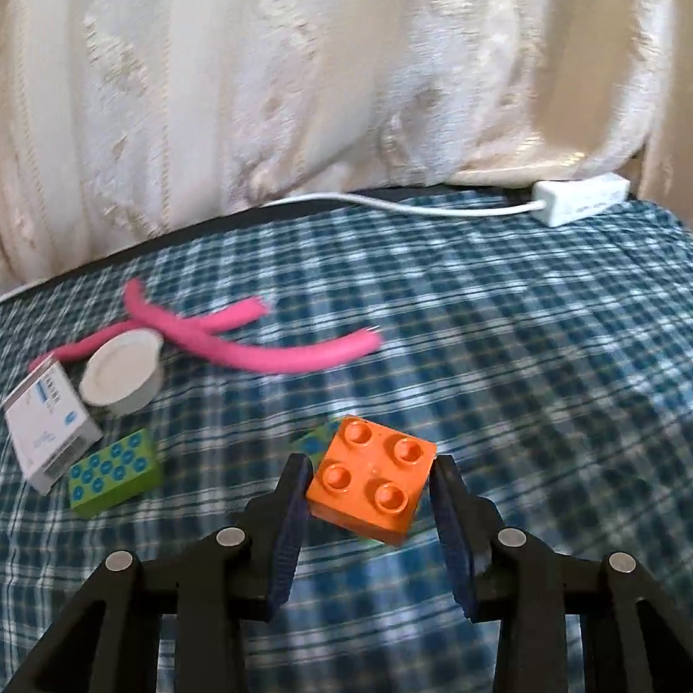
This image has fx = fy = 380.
Would you say the orange brick located at (366, 488) is wider than 60 mm?
1) No
2) Yes
1) No
What distance is the white power strip located at (569, 201) from the camera at?
1) 157 mm
2) 343 mm
2) 343 mm
